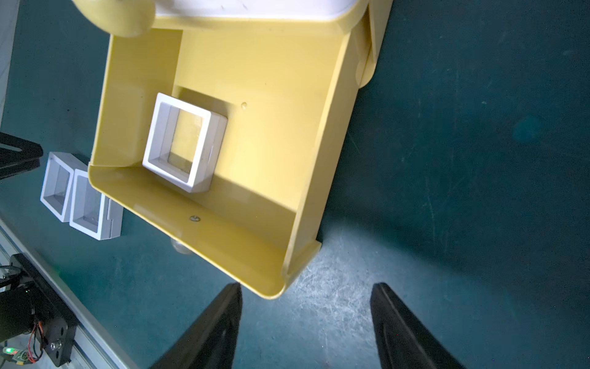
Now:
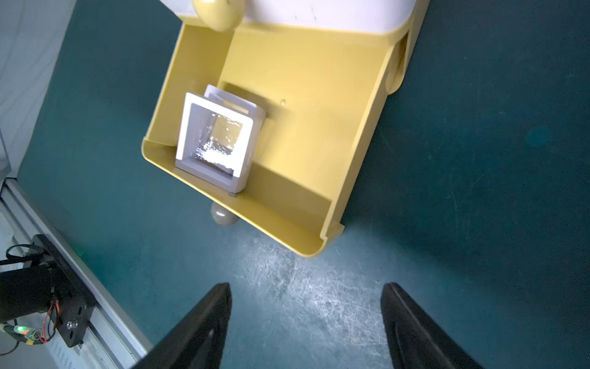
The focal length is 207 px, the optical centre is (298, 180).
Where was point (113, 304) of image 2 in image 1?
[95, 324]
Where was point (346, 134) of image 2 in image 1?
[310, 136]
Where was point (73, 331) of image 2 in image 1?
[58, 351]
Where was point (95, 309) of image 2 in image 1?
[78, 328]
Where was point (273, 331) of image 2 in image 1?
[248, 351]
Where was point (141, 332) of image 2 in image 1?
[123, 351]
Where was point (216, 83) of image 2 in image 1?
[169, 89]
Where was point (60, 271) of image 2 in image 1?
[40, 292]
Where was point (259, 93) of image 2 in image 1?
[218, 97]
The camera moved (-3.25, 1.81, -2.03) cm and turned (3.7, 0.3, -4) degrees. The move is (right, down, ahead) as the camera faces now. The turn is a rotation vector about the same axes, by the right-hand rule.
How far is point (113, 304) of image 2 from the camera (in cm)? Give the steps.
In image 1: (95, 324)
Lens distortion: small, but non-square pixels can throw off triangulation
Depth by eye ~ 27.9 cm
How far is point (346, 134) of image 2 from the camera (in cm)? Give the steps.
In image 1: (310, 136)
Lens distortion: small
With the camera's turn undone = (310, 136) rotated by (-3.7, -0.3, 4) degrees = (311, 151)
Parallax in x = 311 - 346 = -35 px
Pixels from centre = 311 - 298 = 13 px
Depth = (focal length * move right - pixels from centre * move ahead) / parallax = (207 * (-3.25) - 13 * (-2.03)) / (-35) = (-672.75 - (-26.39)) / (-35) = -646.36 / (-35) = 18.5 cm
